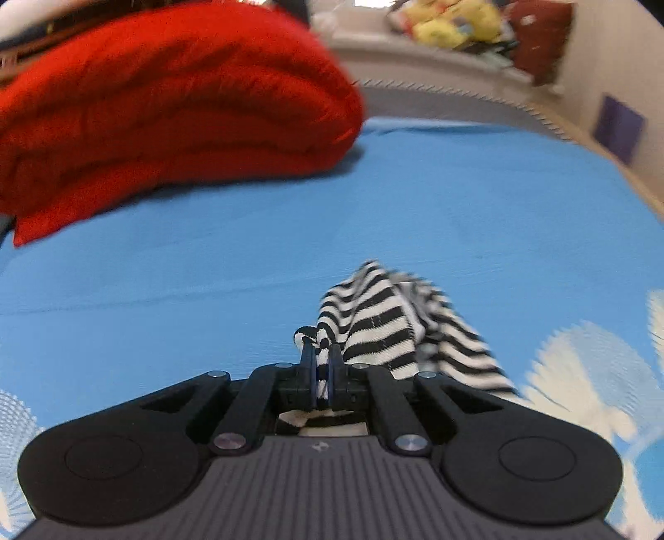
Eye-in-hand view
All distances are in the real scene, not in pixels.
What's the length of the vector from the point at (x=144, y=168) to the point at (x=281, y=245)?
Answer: 19.7 cm
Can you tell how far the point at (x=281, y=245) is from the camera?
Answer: 32.9 cm
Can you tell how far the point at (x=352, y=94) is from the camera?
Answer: 33.2 cm
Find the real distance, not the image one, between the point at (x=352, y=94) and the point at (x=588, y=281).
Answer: 40.2 cm
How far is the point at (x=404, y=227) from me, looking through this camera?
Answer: 35.7 cm
